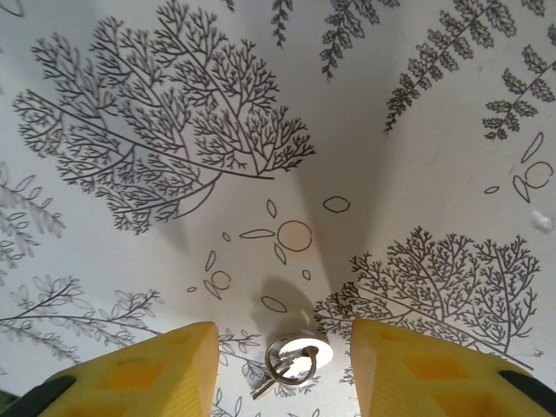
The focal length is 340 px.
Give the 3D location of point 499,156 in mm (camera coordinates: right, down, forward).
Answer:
(49, -12, 75)

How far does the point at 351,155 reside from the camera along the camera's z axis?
8.0 centimetres

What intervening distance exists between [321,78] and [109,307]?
9.2 cm

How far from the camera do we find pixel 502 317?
0.291 ft

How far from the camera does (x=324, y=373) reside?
0.338ft

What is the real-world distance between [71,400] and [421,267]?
8.0cm

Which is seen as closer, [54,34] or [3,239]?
[54,34]

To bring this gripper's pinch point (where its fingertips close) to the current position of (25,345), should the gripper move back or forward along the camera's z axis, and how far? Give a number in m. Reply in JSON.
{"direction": "forward", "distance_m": 0.023}

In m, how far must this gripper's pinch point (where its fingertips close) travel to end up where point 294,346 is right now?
0.009

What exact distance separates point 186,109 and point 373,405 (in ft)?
0.262

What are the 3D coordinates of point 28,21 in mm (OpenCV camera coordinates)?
(-59, -44, 79)

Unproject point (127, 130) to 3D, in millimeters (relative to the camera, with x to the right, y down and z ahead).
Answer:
(-39, -20, 85)

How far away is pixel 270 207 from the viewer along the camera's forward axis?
0.285ft

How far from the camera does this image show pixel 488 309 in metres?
0.088

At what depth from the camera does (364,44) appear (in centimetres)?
7.1

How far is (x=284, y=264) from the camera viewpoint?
92 millimetres

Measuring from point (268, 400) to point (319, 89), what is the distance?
0.097 metres

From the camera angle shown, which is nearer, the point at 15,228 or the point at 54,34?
the point at 54,34

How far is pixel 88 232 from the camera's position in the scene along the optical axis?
9.7cm

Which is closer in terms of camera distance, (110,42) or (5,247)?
(110,42)

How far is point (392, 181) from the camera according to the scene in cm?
8.0

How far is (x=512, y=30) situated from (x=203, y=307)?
0.330 ft

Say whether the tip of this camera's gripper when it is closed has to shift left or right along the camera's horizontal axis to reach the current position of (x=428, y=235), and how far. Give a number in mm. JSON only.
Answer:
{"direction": "right", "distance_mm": 36}

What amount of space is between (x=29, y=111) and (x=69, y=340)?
0.074 metres

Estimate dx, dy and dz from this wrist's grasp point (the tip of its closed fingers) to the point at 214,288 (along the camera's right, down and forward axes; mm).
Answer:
(-20, -12, 5)
